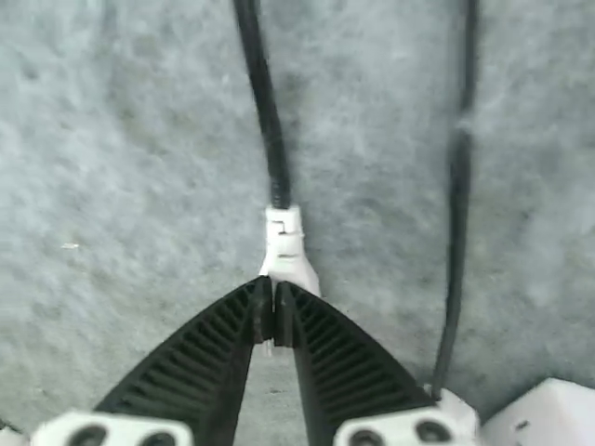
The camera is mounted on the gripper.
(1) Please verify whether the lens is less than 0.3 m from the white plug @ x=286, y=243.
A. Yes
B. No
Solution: A
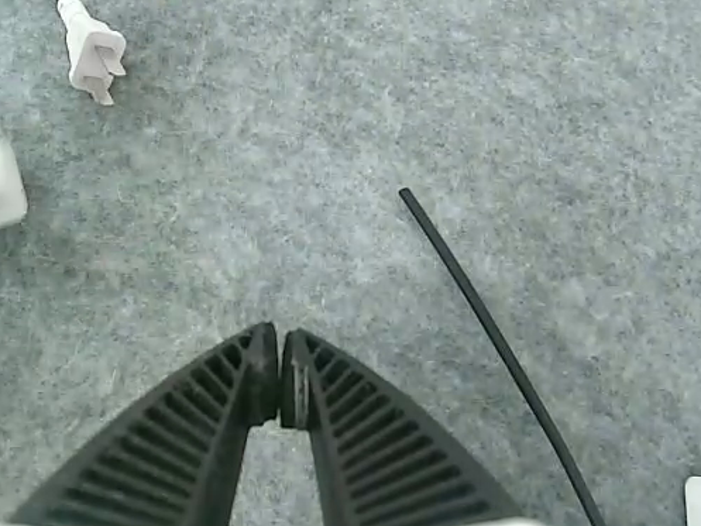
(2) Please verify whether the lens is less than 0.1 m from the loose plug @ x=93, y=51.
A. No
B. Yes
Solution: A
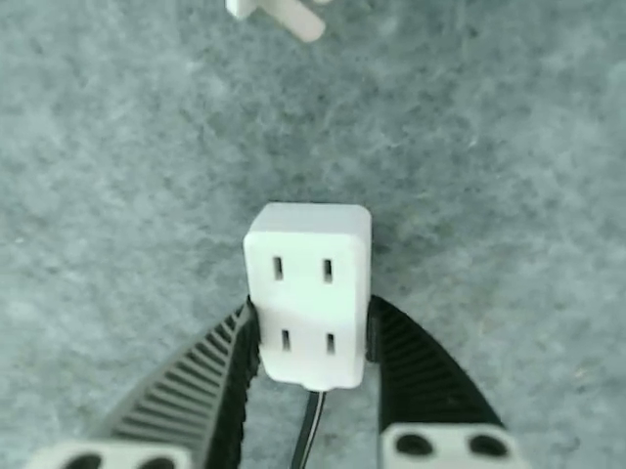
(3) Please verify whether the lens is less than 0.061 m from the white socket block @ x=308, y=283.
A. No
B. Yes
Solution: A
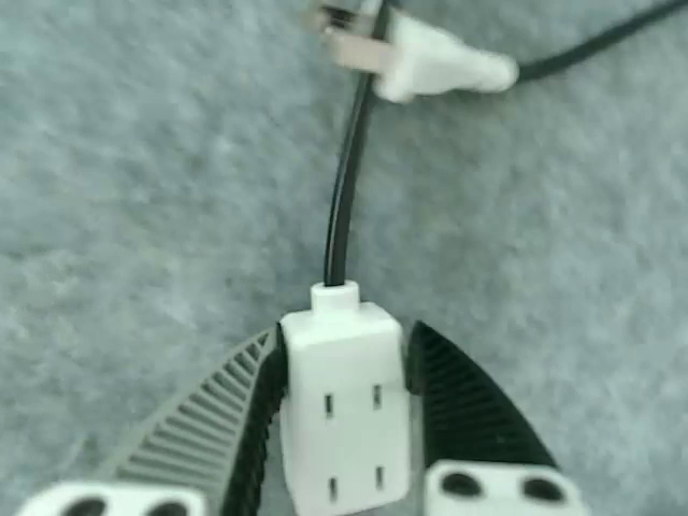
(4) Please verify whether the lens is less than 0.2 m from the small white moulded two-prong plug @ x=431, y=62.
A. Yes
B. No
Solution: A
